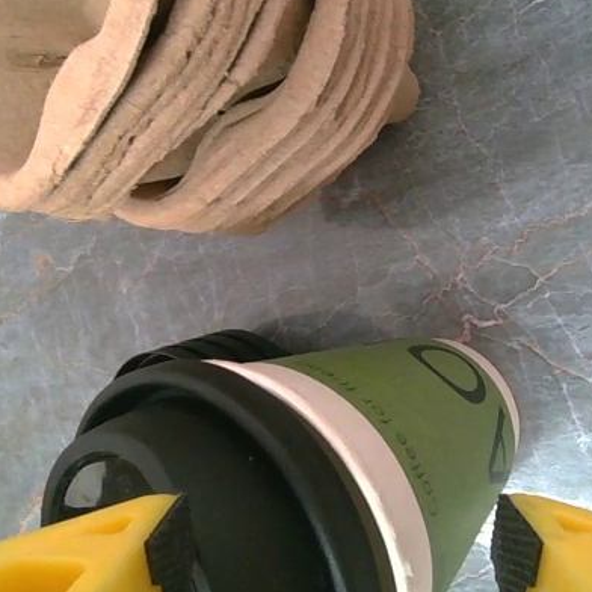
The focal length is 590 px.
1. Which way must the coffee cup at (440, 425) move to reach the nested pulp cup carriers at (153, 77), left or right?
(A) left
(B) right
(A)
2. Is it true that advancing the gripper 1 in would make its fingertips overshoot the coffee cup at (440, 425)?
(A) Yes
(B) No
(B)
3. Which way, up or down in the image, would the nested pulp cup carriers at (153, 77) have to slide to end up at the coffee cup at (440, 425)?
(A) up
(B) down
(B)
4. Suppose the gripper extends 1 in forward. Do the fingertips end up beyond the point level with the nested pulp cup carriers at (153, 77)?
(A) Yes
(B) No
(B)
